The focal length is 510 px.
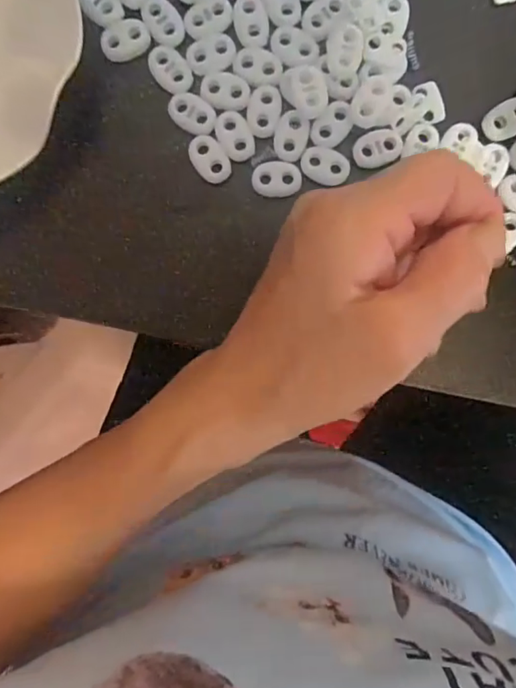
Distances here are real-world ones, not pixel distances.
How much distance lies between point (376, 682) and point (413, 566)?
114 mm

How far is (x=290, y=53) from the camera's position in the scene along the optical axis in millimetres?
229

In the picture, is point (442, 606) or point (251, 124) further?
point (442, 606)

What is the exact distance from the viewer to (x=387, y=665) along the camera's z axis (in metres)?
0.195

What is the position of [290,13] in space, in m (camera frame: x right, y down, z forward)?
(0.015, -0.149, 0.228)

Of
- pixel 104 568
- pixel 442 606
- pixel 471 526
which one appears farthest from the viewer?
pixel 471 526

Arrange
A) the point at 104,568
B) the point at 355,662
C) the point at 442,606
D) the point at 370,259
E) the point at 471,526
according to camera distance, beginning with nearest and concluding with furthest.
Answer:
1. the point at 370,259
2. the point at 355,662
3. the point at 104,568
4. the point at 442,606
5. the point at 471,526

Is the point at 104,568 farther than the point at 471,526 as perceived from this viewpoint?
No

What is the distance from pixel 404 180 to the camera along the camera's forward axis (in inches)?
6.12

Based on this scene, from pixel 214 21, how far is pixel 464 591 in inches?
12.87

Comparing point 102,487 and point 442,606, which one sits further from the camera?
point 442,606

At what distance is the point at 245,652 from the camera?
185 millimetres

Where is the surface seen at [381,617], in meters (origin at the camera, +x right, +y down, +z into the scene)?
(0.056, 0.123, 0.229)

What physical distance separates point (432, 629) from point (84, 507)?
0.166 metres

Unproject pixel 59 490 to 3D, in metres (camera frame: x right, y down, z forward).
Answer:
(-0.085, 0.063, 0.218)

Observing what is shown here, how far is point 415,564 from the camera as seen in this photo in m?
0.293

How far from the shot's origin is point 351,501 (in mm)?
314

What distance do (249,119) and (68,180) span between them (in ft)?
0.285

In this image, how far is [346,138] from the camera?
0.234 m

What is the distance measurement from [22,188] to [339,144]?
144 mm

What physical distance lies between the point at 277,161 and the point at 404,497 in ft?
0.764

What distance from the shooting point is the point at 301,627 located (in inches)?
8.10

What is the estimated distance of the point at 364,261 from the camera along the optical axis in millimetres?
154
